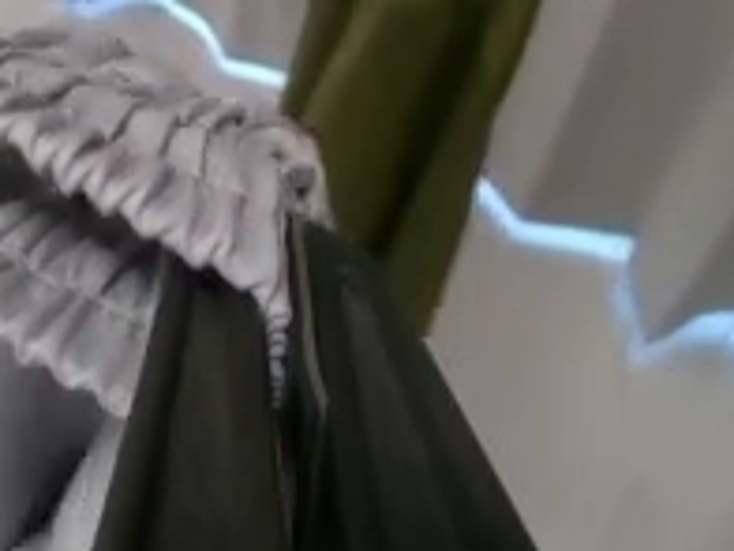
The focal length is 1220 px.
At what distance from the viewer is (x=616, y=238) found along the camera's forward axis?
1.429 m

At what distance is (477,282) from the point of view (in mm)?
1380

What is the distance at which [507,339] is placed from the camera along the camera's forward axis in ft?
4.420

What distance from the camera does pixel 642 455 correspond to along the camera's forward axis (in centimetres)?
129.1

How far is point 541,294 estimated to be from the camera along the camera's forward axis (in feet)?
4.565

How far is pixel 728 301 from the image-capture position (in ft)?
4.426

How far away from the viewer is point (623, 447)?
1.293 m

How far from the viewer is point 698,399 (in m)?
1.348
